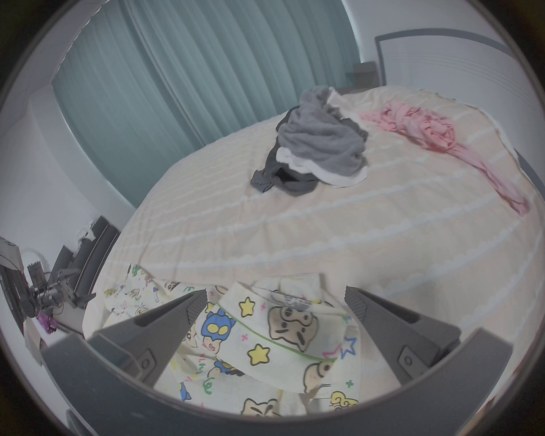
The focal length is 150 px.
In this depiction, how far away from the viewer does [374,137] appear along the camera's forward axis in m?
0.341

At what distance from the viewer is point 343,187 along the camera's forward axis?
261 millimetres

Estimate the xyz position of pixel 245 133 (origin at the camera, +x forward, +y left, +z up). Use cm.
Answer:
(84.9, 17.2, 53.5)

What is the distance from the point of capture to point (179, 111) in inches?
40.50

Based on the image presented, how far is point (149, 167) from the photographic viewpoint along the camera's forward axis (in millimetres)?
1380

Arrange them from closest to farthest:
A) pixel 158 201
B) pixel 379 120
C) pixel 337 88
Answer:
pixel 379 120 → pixel 158 201 → pixel 337 88

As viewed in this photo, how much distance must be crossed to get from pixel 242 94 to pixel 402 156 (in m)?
1.326

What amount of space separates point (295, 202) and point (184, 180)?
649 mm

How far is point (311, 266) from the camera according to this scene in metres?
0.189

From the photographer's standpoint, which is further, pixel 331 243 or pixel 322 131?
pixel 322 131

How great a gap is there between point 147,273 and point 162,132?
1.524m

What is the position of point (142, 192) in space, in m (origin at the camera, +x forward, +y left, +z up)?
(1.614, 1.822, 0.356)

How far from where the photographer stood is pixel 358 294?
0.078 metres

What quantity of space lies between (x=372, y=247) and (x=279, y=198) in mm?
196

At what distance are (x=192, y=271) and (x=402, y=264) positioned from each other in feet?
1.118

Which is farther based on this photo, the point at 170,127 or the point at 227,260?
the point at 170,127

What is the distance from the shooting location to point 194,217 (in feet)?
1.256

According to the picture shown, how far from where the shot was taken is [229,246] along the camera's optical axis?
0.871 feet

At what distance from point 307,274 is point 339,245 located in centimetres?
6.3

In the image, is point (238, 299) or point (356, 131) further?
point (356, 131)

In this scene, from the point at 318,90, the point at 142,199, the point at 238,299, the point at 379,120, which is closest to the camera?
the point at 238,299

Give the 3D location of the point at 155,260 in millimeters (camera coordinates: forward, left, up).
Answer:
(325, 318, -114)

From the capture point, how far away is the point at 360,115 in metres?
0.455
